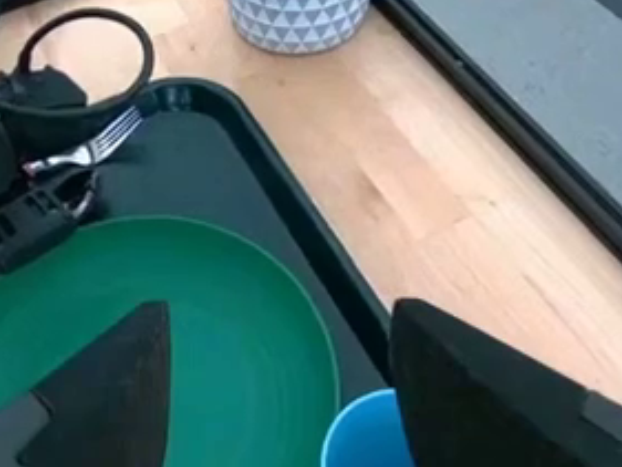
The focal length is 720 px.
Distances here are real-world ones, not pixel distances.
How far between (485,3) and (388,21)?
4.699 feet

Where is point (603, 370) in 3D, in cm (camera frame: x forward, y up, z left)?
(47.7, -8.5, -17.9)

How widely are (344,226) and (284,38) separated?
191mm

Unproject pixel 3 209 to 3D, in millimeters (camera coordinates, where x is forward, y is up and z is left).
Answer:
(412, 14, 186)

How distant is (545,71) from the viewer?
1830 millimetres

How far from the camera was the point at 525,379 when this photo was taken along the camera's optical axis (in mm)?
82

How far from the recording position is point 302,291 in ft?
1.552

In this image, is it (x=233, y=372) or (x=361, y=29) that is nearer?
(x=233, y=372)

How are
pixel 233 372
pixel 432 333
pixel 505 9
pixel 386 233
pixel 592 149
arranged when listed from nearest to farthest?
1. pixel 432 333
2. pixel 233 372
3. pixel 386 233
4. pixel 592 149
5. pixel 505 9

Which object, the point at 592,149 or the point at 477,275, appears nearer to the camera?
the point at 477,275

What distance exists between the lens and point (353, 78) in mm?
622

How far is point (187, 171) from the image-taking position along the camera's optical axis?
0.561 m

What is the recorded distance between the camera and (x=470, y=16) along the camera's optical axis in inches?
76.32

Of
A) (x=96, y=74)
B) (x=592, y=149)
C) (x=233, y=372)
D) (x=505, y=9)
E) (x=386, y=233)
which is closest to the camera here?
(x=233, y=372)

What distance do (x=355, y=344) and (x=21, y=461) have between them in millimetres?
430

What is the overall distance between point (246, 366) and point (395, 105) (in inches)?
10.30

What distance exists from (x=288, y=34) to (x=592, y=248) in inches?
11.53

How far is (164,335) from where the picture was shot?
9.6 centimetres

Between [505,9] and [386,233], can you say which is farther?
[505,9]

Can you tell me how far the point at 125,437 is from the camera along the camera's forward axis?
2.90 inches

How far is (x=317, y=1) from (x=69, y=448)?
1.871 ft

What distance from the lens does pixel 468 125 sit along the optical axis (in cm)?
59.3

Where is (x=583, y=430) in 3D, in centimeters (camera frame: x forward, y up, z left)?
(7.0, -1.8, -2.4)
